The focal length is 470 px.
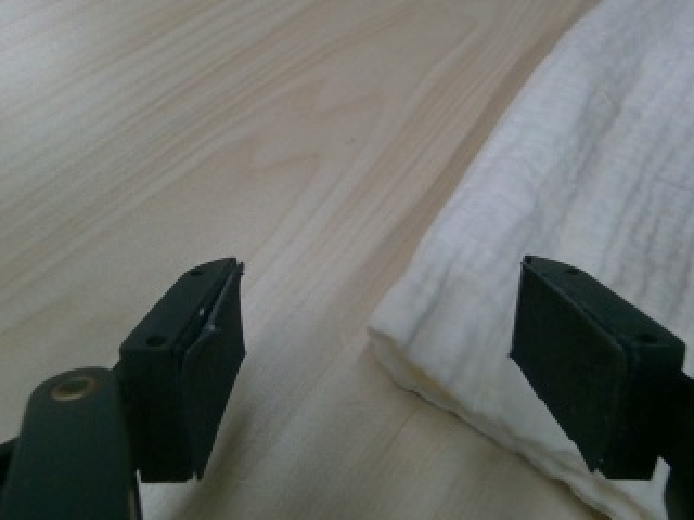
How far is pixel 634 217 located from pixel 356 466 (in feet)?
0.420

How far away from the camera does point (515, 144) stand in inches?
6.28

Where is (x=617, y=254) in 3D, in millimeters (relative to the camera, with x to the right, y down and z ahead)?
(90, -2, 158)

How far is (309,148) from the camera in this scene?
165 mm

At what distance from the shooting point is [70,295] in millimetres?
127

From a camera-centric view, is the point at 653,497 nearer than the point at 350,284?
Yes

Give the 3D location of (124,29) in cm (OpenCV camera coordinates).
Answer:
(-8.5, -8.9, 17.7)

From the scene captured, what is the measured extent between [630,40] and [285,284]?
0.193 m

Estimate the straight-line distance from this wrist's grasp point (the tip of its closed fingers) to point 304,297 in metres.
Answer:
0.032

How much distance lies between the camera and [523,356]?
0.094 metres

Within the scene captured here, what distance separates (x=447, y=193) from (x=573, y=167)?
43 millimetres

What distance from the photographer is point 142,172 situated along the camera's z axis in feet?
0.489

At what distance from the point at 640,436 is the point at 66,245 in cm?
14.2

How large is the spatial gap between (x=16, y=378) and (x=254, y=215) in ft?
0.253

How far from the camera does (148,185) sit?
0.147 meters

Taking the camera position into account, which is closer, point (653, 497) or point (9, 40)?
point (653, 497)

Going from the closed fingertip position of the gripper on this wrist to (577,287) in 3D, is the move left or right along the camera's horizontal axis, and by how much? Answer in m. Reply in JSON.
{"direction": "right", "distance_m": 0.034}

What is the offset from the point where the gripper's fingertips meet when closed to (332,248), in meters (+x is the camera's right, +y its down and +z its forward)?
(-0.011, -0.011, 0.035)

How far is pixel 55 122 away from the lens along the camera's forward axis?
0.152 metres

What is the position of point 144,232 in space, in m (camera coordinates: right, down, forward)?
(-0.061, -0.008, 0.139)

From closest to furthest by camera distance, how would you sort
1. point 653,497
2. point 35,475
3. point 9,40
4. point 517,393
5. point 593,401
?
point 35,475
point 593,401
point 653,497
point 517,393
point 9,40

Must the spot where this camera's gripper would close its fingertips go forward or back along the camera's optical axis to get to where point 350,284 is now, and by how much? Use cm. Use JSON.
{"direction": "forward", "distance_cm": 2.9}

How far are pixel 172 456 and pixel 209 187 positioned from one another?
3.89 inches

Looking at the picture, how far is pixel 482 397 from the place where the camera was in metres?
0.125

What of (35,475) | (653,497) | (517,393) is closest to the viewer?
(35,475)

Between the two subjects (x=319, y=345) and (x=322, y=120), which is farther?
(x=322, y=120)

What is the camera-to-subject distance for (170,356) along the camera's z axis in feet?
0.218
